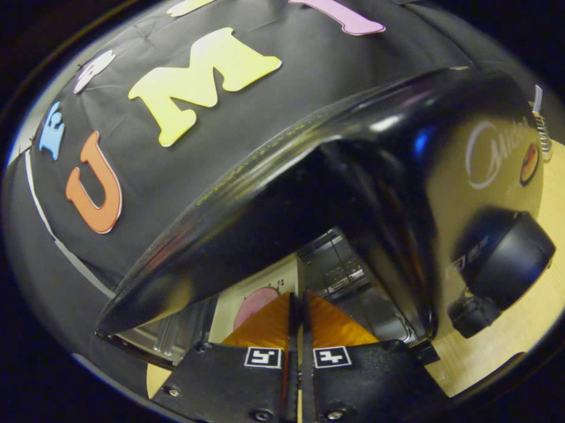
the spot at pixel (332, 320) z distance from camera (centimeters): 10
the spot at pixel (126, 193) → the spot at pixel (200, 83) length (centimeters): 38
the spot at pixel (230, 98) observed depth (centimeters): 37
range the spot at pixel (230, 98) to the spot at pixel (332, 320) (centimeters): 47
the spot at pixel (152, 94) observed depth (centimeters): 34
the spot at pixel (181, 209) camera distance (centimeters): 46
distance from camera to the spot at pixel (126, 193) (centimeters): 43
